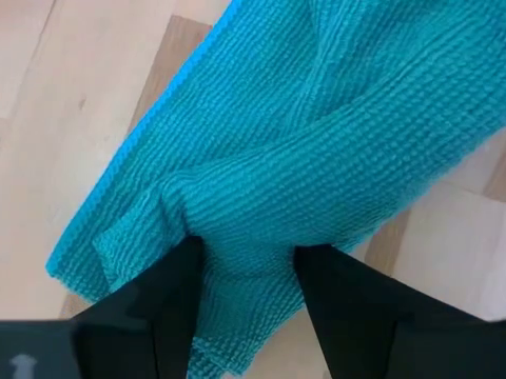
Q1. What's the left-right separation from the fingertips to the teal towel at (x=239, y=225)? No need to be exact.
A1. left 4 mm

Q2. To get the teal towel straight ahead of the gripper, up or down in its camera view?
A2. up

